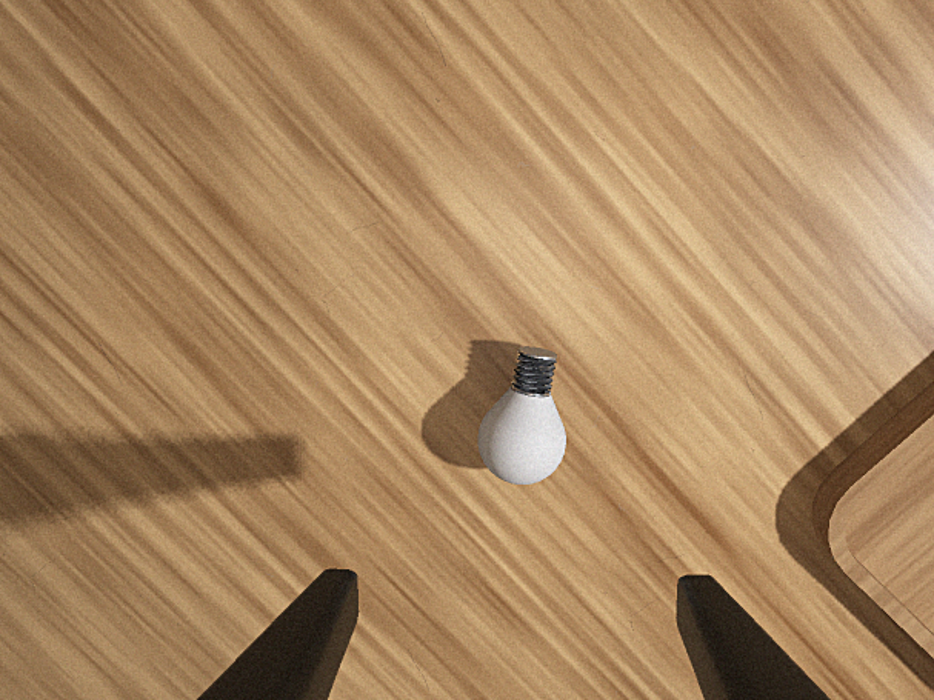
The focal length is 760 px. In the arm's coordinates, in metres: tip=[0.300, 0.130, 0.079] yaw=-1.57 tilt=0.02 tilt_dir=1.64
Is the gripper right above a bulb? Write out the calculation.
Bulb: at (525, 423)
Going straight down, the gripper lands at: (522, 462)
Error right in the image ≈ 0.001 m
Error up in the image ≈ 0.012 m
Image right, in the arm's axes = (cos(yaw), sin(yaw)) = (cos(-1.57), sin(-1.57)) = (0.001, -1.000)
Image up, in the arm's axes = (-sin(yaw), cos(yaw)) = (1.000, 0.001)
Move = error right · image right + error up · image up = 0.001 · (0.001, -1.000) + 0.012 · (1.000, 0.001) = (0.012, -0.001) m
New position = tip + move = (0.300, 0.130) + (0.012, -0.001) = (0.312, 0.129) m
Length of the move = √(0.012² + (-0.001)²) = 0.012 m
Lined up (within 0.02 m)? 0.012 < 0.02, so yes
